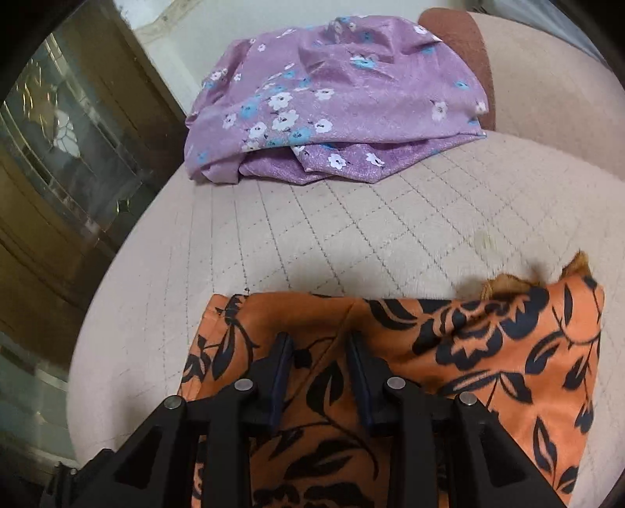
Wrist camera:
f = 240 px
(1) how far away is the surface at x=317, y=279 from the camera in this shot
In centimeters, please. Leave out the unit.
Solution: 17.3
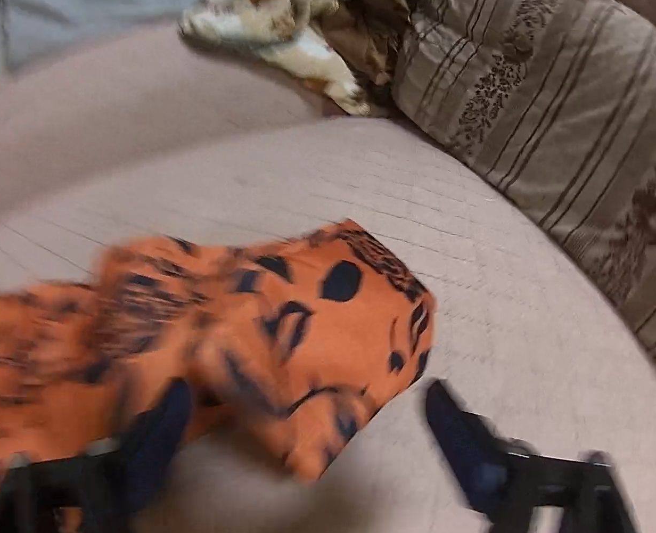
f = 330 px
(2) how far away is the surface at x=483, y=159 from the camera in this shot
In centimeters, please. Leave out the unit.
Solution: 39.2
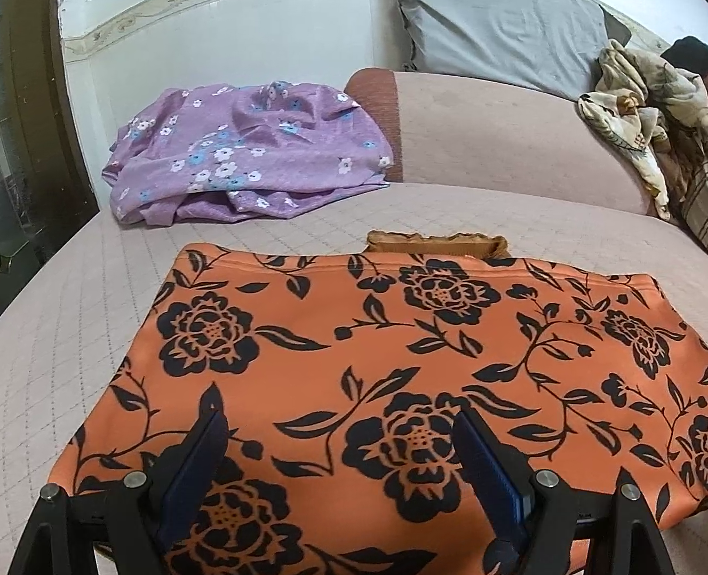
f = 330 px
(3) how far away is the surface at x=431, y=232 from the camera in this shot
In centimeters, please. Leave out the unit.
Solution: 37.0
